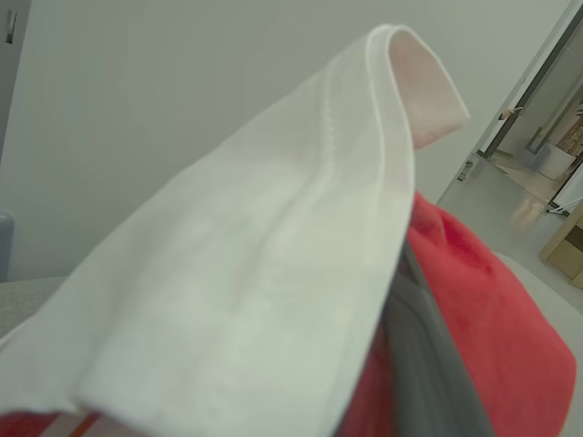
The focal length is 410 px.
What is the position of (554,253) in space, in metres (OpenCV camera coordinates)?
(1.596, 0.223, 2.267)

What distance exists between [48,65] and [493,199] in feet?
10.466

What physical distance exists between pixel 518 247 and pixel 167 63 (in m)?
2.537

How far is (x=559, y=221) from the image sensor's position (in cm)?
325.1

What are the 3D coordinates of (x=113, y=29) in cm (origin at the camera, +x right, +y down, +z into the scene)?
(-21.2, -22.8, 49.9)

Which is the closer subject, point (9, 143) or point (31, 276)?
point (9, 143)

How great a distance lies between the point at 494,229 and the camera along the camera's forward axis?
252.6 centimetres

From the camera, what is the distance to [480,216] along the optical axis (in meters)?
2.607

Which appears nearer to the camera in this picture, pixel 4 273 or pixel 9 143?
pixel 9 143

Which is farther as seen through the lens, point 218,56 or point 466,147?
point 466,147

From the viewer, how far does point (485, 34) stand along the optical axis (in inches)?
30.63

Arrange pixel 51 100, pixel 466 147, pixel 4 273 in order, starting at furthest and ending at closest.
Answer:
pixel 466 147 → pixel 4 273 → pixel 51 100

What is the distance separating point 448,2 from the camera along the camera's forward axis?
0.682 metres

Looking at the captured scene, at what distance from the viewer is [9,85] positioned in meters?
0.497

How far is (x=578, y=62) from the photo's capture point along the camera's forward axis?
12.721ft

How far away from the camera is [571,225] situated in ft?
7.098

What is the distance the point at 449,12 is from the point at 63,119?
658 millimetres

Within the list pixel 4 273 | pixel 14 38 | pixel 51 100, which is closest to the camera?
pixel 14 38

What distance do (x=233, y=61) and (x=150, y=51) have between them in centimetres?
11.2

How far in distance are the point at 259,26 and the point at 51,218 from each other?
409 millimetres

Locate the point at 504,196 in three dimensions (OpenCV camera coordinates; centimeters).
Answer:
(184.7, -18.4, 327.4)

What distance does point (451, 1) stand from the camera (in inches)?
26.88

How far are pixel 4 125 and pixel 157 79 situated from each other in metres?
0.184
